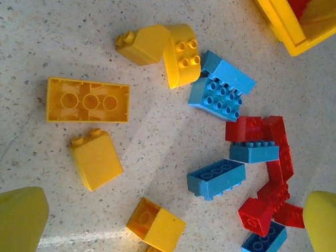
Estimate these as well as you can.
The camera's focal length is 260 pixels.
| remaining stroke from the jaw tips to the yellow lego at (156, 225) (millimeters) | 87 |
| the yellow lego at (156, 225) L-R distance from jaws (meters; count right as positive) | -0.015 |
